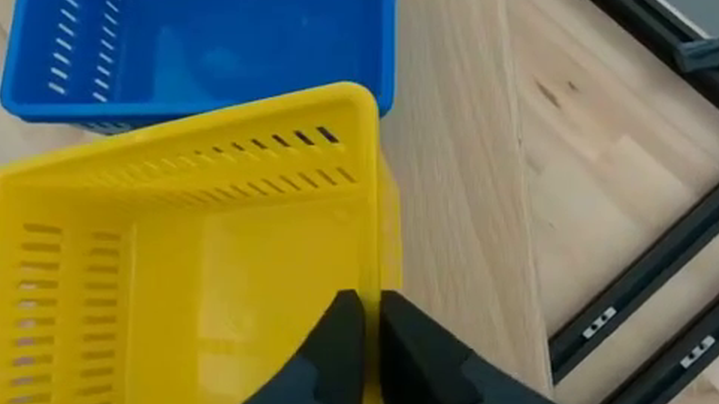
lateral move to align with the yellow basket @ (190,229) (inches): 2.5 left
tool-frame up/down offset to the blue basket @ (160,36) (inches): 2.4 up
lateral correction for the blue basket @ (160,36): left
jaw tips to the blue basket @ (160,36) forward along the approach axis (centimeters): 16.8
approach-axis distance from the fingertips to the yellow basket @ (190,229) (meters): 0.078
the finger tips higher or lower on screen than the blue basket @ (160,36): lower
